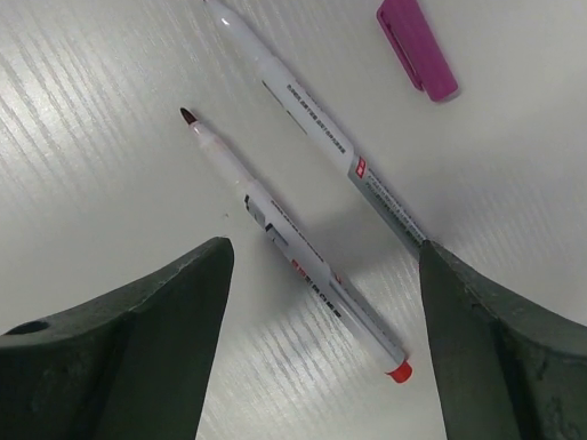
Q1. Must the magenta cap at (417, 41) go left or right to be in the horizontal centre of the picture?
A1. left

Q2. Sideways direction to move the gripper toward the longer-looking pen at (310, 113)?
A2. left

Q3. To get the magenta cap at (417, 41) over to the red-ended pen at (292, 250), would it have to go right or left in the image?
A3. left

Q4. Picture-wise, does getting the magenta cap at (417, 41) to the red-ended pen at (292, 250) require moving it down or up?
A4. down

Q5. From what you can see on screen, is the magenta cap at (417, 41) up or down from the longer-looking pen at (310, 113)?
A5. up

